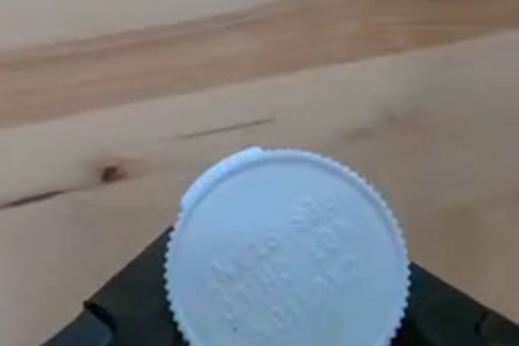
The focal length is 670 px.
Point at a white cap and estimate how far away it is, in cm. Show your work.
Location: (285, 262)
Edge pixels: (165, 267), (408, 280)
Apparent size = √((408 − 165)² + (280 − 267)²) = 243 px
Physical size ≈ 2.6 cm
Distance = focal length × physical size / apparent size = 670 × 2.6 / 243 = 7.2 cm
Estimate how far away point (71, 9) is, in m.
0.189
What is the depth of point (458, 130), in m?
0.186
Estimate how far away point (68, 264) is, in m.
0.178
